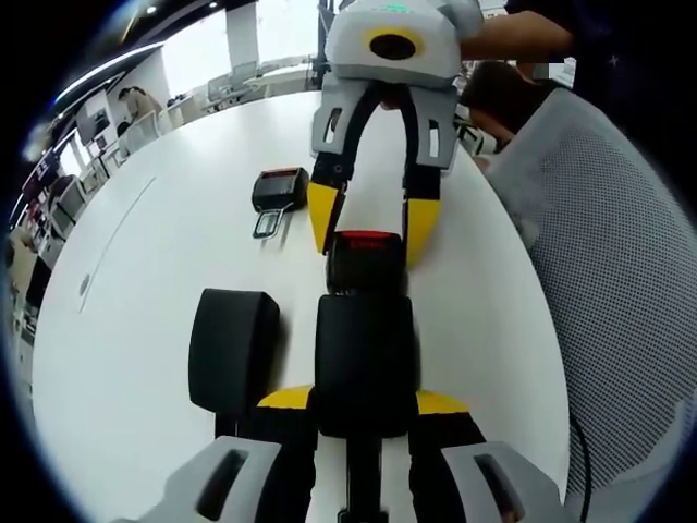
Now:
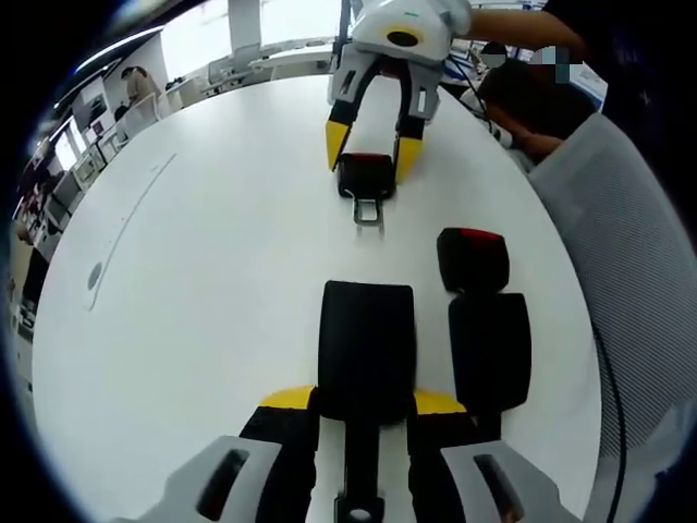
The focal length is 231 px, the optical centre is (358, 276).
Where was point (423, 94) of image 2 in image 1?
moved
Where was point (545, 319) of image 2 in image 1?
[477, 328]
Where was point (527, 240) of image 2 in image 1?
[465, 235]
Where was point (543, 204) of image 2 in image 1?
[503, 196]
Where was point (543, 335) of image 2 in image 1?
[473, 347]
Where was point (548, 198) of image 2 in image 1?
[507, 189]
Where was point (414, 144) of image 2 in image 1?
moved
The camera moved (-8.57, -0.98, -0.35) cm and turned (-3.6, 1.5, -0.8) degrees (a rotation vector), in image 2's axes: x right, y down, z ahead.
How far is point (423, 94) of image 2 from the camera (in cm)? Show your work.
Match in image 1: it moved, so can't triangulate
Depth ≈ 16.5 cm
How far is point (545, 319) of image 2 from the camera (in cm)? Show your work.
Match in image 1: (477, 328)
Lens distortion: too large to triangulate
Depth ≈ 15.3 cm
